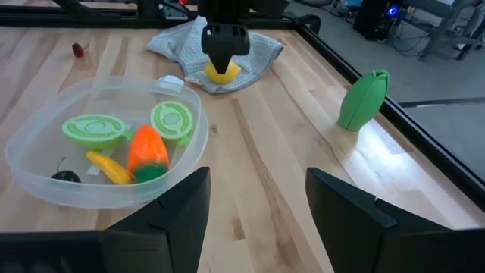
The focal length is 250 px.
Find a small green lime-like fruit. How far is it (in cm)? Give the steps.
Location: (147, 173)
Endpoints: (136, 176), (166, 166)
Size in pixels = √((166 − 136)² + (176 − 166)²) = 32 px
True size ≈ 2.8 cm
Distance = focal length × true size / size in pixels = 250 × 2.8 / 32 = 21.9 cm
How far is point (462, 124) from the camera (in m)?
2.040
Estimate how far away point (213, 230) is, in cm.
23.5
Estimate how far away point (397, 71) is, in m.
2.633
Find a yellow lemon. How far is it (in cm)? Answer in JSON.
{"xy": [221, 79], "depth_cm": 40.6}
